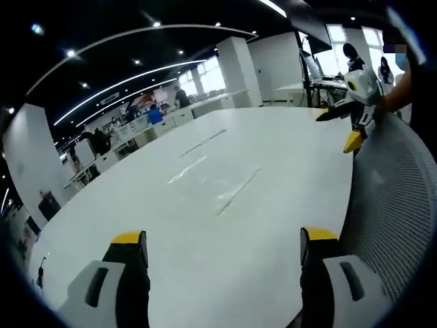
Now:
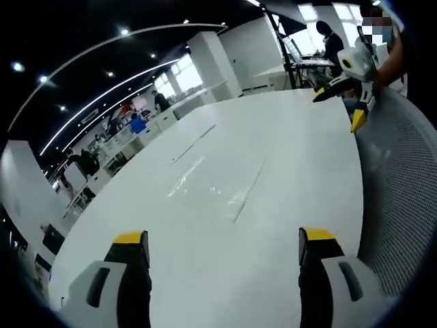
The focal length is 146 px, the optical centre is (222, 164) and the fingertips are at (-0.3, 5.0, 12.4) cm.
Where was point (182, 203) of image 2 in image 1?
[178, 192]
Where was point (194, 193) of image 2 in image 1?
[191, 185]
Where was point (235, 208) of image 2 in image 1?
[223, 203]
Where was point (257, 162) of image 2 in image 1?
[254, 167]
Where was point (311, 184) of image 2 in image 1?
[298, 193]
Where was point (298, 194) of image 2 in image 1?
[284, 200]
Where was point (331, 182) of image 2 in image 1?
[318, 195]
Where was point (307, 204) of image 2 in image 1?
[291, 210]
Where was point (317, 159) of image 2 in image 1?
[309, 173]
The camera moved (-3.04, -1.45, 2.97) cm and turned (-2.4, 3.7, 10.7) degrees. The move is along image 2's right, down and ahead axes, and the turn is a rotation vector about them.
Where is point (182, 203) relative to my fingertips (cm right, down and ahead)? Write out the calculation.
Match in image 1: (178, 192)
Lens distortion: small
Without the rotation = (178, 192) rotated by (2.4, -3.7, -10.7) degrees = (173, 195)
Parallax in x = 173 - 182 = -9 px, too small to triangulate
Depth by eye ~ 34.7 cm
Right of the camera ~ -10.1 cm
Down from the camera ~ 9.6 cm
From the fingertips = (right, down, depth) - fingertips = (-10.1, 9.6, 34.7) - (-0.3, 5.0, 12.4) = (-9.8, 4.6, 22.3) cm
Between the fingers? no
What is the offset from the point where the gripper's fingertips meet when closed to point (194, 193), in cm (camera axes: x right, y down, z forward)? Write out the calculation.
Match in image 1: (191, 185)
Lens distortion: small
Without the rotation = (191, 185) rotated by (2.4, -3.7, -10.7) degrees = (185, 185)
Parallax in x = 185 - 194 = -9 px, too small to triangulate
Depth by eye ~ 36.1 cm
Right of the camera ~ -7.1 cm
Down from the camera ~ 7.1 cm
From the fingertips = (right, down, depth) - fingertips = (-7.1, 7.1, 36.1) - (-0.3, 5.0, 12.4) = (-6.8, 2.1, 23.7) cm
Between the fingers? no
